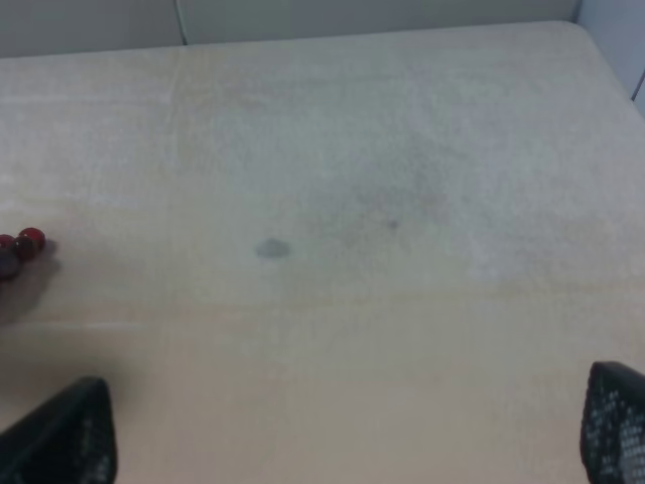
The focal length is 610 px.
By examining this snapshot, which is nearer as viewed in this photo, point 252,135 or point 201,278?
point 201,278

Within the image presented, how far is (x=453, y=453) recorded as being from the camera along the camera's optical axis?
1.213 feet

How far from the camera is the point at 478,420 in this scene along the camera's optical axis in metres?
0.383

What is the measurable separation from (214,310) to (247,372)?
0.191 feet

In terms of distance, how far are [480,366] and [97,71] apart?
1.607 ft

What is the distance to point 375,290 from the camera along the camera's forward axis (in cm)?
45.0

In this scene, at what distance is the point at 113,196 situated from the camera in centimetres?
52.2

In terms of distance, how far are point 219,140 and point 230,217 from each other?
0.331 ft

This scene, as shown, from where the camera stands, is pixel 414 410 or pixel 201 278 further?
pixel 201 278

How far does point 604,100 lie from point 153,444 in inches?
19.97

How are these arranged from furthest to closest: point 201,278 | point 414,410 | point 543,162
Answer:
point 543,162 → point 201,278 → point 414,410

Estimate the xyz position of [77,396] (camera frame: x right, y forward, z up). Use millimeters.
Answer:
(-39, 98, -24)

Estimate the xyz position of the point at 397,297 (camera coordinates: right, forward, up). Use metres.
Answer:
(0.053, 0.446, -0.040)

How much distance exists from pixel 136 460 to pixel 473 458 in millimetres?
201

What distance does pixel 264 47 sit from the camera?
0.672 metres

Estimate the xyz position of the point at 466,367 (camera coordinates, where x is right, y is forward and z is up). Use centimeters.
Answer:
(9.3, 40.7, -8.2)

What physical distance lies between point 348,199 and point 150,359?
205 mm

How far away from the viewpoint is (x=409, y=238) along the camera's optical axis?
1.587 feet

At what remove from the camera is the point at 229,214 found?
0.505m

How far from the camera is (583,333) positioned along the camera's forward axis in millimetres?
423

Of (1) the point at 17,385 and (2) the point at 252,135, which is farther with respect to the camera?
(2) the point at 252,135

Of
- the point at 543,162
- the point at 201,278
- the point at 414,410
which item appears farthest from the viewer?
the point at 543,162

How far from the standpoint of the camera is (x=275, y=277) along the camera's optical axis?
1.511ft
